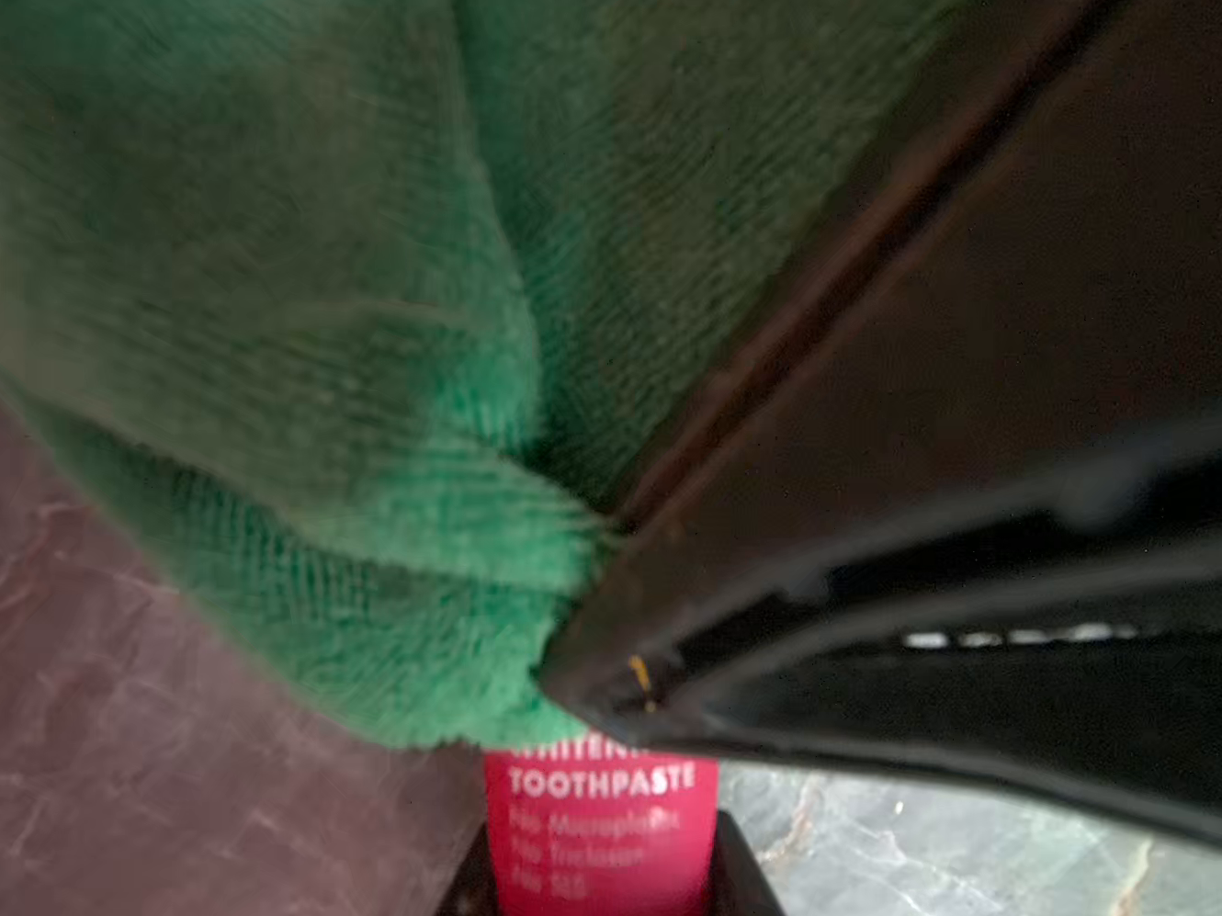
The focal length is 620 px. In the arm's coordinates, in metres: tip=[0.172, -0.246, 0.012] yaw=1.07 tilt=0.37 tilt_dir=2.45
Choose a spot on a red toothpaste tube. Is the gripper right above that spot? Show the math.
Red toothpaste tube: at (595, 808)
Going straight down, the gripper lands at: (608, 843)
Error right in the picture ≈ -0.003 m
Error up in the picture ≈ 0.019 m
Picture right, in the arm's axes = (cos(yaw), sin(yaw)) = (cos(1.07), sin(1.07)) = (0.480, 0.877)
Picture up, in the arm's axes = (-sin(yaw), cos(yaw)) = (-0.877, 0.480)
Move = error right · picture right + error up · picture up = -0.003 · (0.480, 0.877) + 0.019 · (-0.877, 0.480) = (-0.018, 0.006) m
Target = tip + move = (0.172, -0.246) + (-0.018, 0.006) = (0.154, -0.240) m
Distance to move = √((-0.018)² + 0.006²) = 0.019 m
Lined up (within 0.02 m)? 0.019 < 0.02, so yes
